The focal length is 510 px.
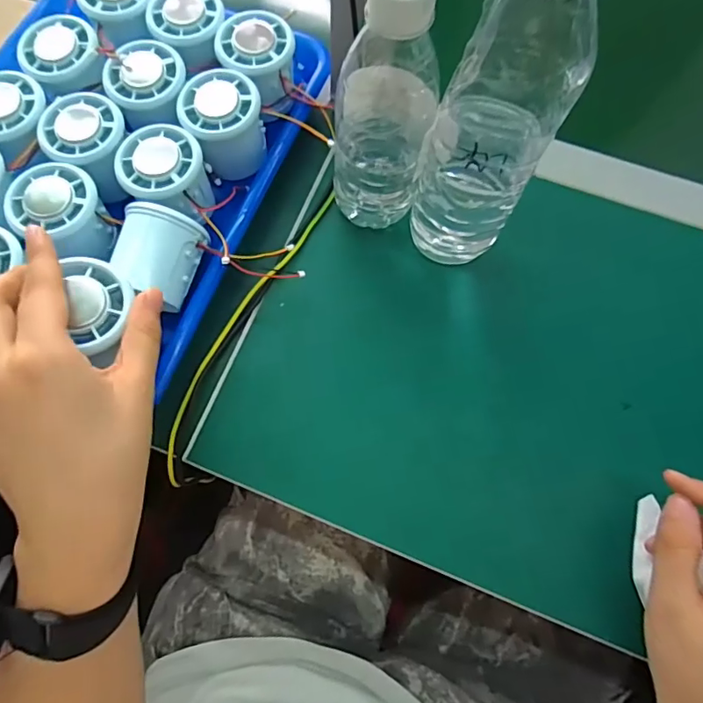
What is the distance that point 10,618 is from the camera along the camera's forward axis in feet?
0.730

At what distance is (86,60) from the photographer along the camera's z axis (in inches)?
13.81

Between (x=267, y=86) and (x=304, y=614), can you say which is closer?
(x=267, y=86)

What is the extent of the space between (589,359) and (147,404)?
31.1cm

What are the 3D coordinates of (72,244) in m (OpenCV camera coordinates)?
(-0.182, -0.070, 0.325)

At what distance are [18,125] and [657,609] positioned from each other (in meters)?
0.486

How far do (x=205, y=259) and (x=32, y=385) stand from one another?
0.522 ft

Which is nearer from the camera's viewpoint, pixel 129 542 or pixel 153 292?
pixel 129 542

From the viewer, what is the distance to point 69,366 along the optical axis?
216 mm

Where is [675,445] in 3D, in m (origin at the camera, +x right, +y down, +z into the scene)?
(0.222, 0.064, 0.367)

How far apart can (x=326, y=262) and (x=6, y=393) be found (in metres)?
0.227

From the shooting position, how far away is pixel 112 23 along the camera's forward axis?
36.7 cm

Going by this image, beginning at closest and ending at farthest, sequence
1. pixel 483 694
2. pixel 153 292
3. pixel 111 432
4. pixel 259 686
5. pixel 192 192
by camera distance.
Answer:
pixel 111 432
pixel 153 292
pixel 192 192
pixel 259 686
pixel 483 694

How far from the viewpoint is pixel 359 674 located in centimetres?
41.4

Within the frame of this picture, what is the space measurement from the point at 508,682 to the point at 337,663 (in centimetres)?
14.3

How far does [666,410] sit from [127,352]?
35.9 centimetres

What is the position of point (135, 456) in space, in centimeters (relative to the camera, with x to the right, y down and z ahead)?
(-10.0, 4.8, 23.5)

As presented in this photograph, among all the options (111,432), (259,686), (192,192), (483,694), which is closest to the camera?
(111,432)

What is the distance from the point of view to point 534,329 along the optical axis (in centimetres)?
39.1

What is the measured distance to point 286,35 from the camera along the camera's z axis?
36.2 centimetres

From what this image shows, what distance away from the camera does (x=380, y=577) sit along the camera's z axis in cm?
50.1

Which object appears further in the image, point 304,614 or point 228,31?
point 304,614

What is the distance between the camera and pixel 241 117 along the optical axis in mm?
343
